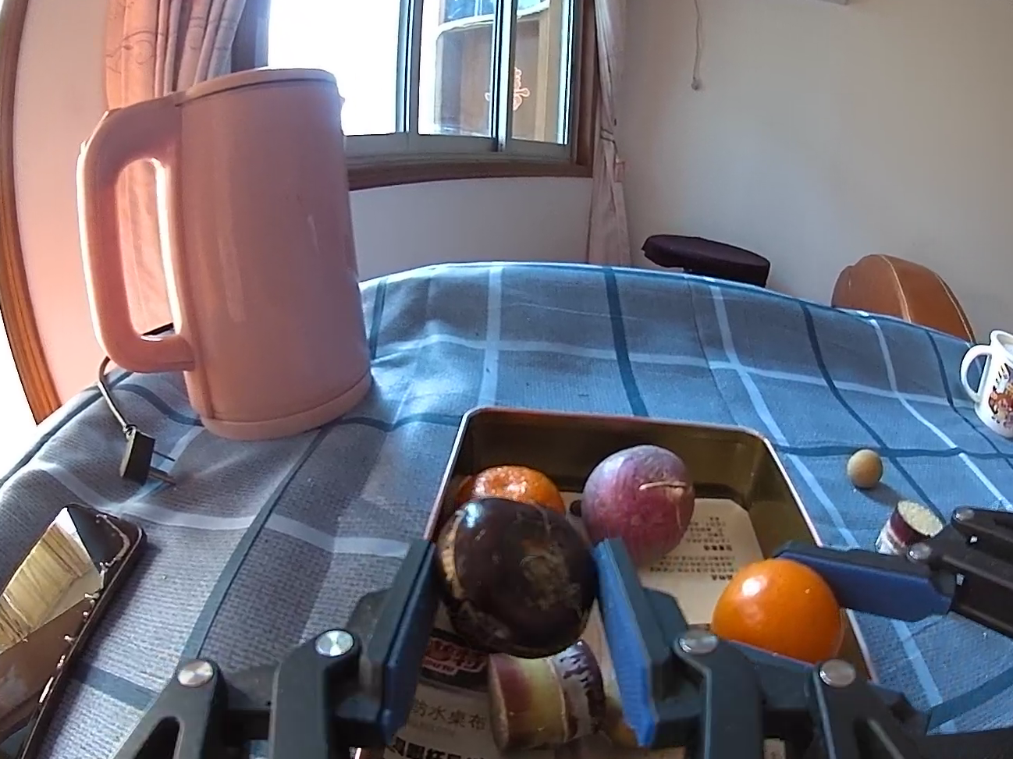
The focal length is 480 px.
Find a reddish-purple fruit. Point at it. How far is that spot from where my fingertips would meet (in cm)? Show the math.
Where the fingertips would meet: pixel (515, 556), depth ≈ 13.1 cm
Reddish-purple fruit: pixel (640, 494), depth ≈ 18.0 cm
Forward = object depth - fingertip depth = 18.0 - 13.1 = 4.9 cm
Right of the fingertips ≈ 4.9 cm
Down from the fingertips ≈ -1.0 cm
Distance = sqrt(forward^2 + right^2 + down^2) = sqrt(4.9^2 + 4.9^2 + (-1.0)^2) = 7.0 cm
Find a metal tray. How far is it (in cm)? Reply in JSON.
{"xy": [731, 462], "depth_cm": 22.9}
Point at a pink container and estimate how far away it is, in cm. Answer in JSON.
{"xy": [267, 346], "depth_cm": 26.1}
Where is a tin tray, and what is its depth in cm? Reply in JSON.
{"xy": [748, 512], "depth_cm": 22.9}
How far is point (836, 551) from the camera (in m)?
0.114
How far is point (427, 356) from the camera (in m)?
0.366
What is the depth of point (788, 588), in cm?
10.3
